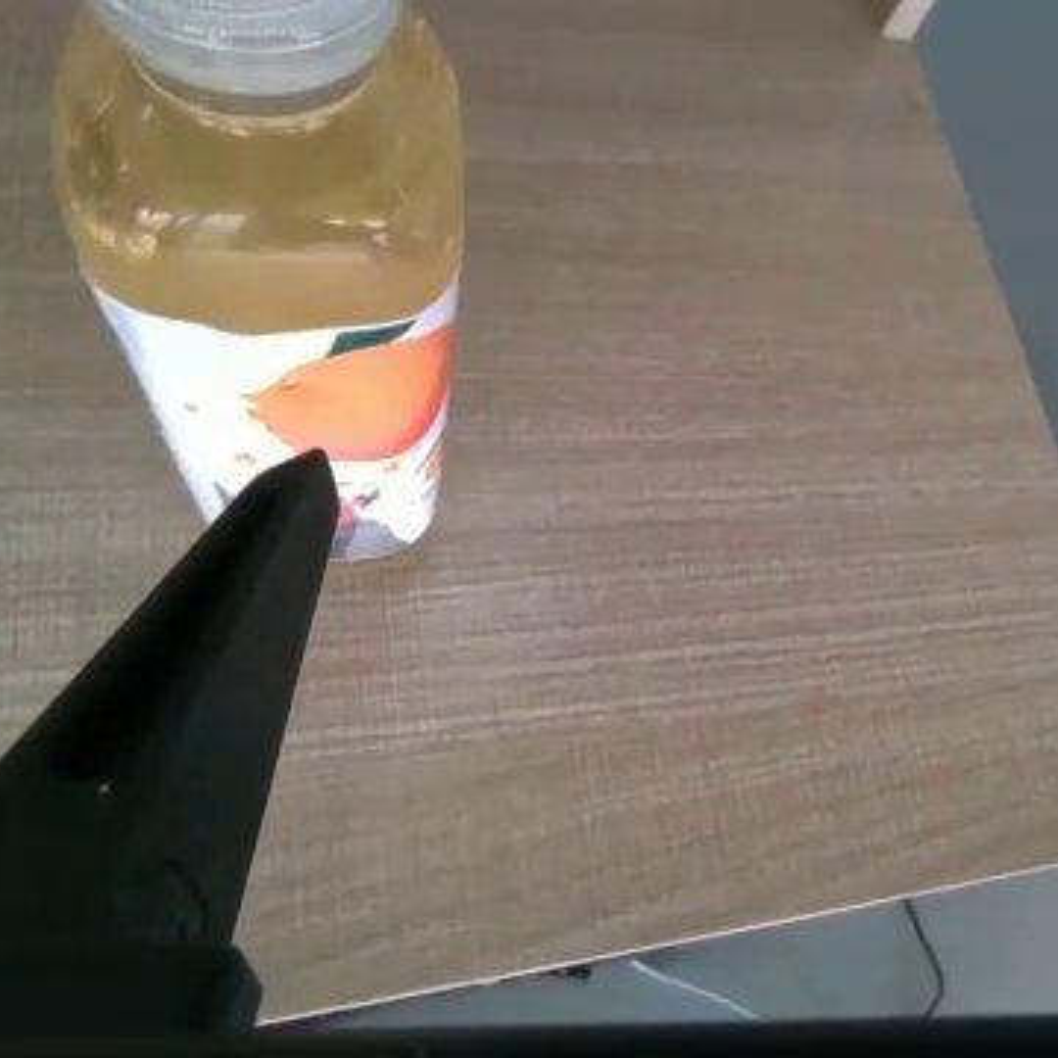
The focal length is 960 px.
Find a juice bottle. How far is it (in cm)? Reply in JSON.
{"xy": [268, 265], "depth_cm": 14.5}
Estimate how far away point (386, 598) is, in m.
0.27
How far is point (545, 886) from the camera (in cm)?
25.6
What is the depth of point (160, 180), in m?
0.14
